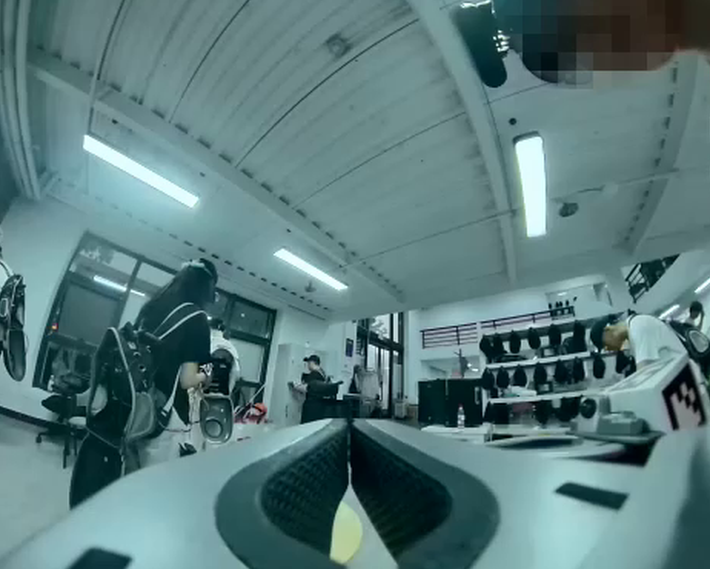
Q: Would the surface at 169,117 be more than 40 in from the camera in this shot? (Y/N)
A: Y
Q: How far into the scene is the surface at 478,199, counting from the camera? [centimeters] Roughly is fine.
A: 216 cm
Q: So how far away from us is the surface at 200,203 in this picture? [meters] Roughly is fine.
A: 2.35 m
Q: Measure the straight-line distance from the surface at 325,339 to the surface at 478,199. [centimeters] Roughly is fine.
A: 410 cm
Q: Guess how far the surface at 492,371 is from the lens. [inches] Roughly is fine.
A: 97 in
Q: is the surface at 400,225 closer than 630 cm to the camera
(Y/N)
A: Y
